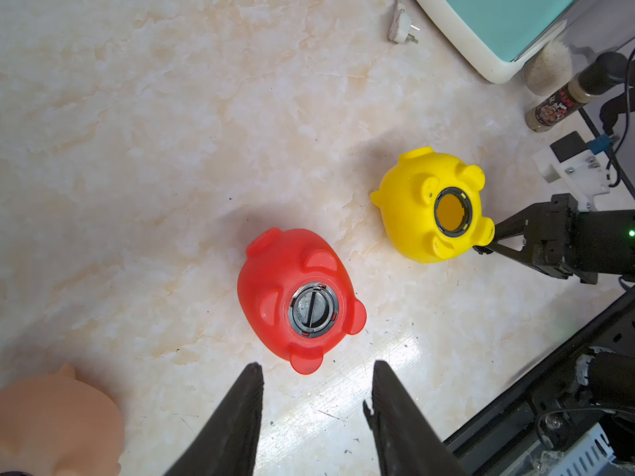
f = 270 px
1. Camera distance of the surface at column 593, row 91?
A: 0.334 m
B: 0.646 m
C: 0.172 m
A
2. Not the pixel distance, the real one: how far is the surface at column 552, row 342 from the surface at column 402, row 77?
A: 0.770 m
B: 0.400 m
B
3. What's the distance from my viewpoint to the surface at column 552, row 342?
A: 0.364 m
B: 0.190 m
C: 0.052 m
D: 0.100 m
A
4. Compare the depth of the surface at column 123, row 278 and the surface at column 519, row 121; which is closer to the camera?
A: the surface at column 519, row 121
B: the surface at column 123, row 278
B
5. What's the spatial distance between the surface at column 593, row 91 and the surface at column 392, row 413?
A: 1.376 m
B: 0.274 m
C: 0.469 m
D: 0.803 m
C
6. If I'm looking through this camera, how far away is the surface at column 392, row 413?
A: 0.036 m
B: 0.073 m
B
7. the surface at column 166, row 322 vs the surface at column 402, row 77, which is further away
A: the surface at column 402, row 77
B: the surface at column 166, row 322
A
